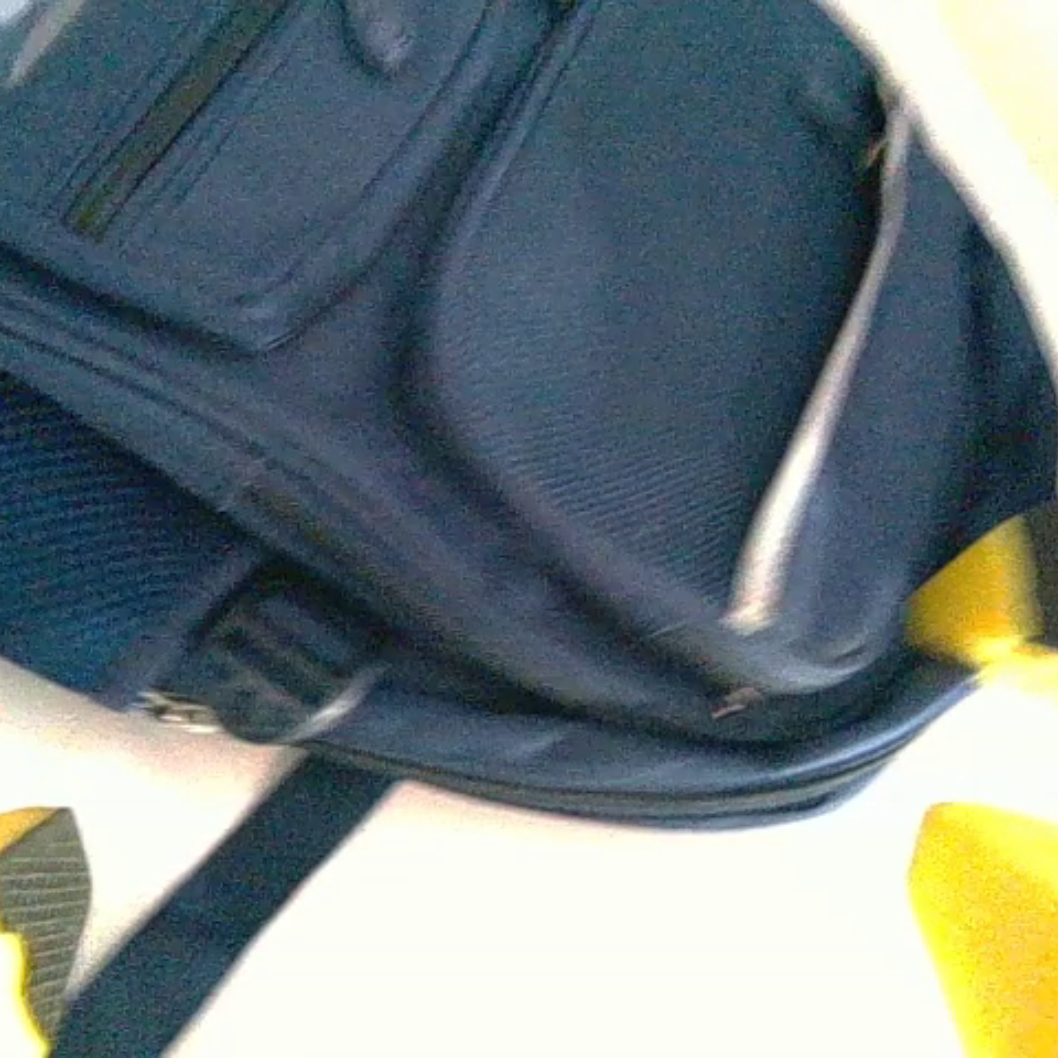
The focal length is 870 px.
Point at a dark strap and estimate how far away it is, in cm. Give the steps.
Location: (219, 904)
Edge pixels: (181, 882), (249, 940)
Apparent size = sqrt((249 - 181)**2 + (940 - 882)**2) = 89 px
True size ~ 2.3 cm
Distance from the camera = focal length * true size / apparent size = 870 * 2.3 / 89 = 22.5 cm
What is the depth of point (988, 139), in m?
0.60
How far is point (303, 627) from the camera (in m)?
0.18
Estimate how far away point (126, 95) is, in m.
0.17
